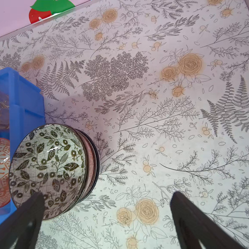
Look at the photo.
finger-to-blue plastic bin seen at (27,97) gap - 26.8 cm
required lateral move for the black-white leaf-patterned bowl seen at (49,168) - Left
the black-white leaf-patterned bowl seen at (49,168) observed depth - 23.5 cm
